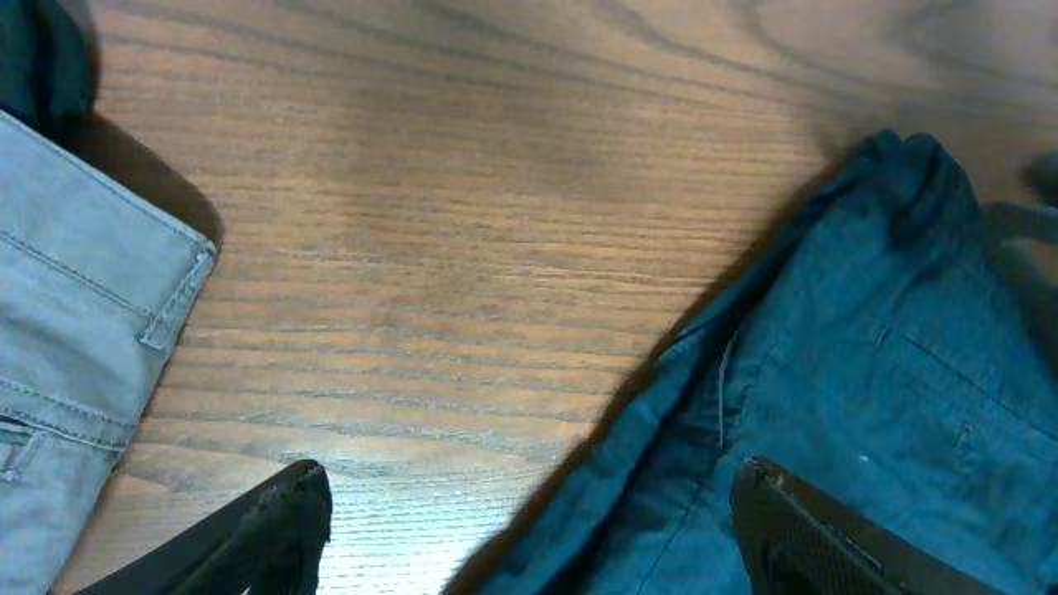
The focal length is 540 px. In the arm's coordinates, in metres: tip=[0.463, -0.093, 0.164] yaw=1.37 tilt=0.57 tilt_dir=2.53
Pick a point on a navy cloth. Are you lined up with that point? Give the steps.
Navy cloth: pixel (857, 371)
Spot straight below the gripper: (443, 385)
Offset right in the picture ≈ 0.219 m
Offset up in the picture ≈ 0.007 m
Picture right, in the arm's axes = (cos(yaw), sin(yaw)) = (cos(1.37), sin(1.37)) = (0.199, 0.980)
Picture up, in the arm's axes = (-sin(yaw), cos(yaw)) = (-0.980, 0.199)
Move = offset right · picture right + offset up · picture up = 0.219 · (0.199, 0.980) + 0.007 · (-0.980, 0.199) = (0.037, 0.216) m
Goal = tip + move = (0.463, -0.093) + (0.037, 0.216) = (0.500, 0.123) m
Distance to move = √(0.037² + 0.216²) = 0.219 m
Lined up (within 0.02 m)? 0.219 ≥ 0.02, so no
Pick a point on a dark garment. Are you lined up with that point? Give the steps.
Dark garment: pixel (45, 71)
Spot straight below the gripper: (443, 385)
Offset right in the picture ≈ -0.160 m
Offset up in the picture ≈ 0.128 m
Picture right, in the arm's axes = (cos(yaw), sin(yaw)) = (cos(1.37), sin(1.37)) = (0.199, 0.980)
Picture up, in the arm's axes = (-sin(yaw), cos(yaw)) = (-0.980, 0.199)
Move = offset right · picture right + offset up · picture up = -0.160 · (0.199, 0.980) + 0.128 · (-0.980, 0.199) = (-0.157, -0.131) m
Goal = tip + move = (0.463, -0.093) + (-0.157, -0.131) = (0.306, -0.224) m
Distance to move = √((-0.157)² + (-0.131)²) = 0.204 m
Lined up (within 0.02 m)? 0.204 ≥ 0.02, so no
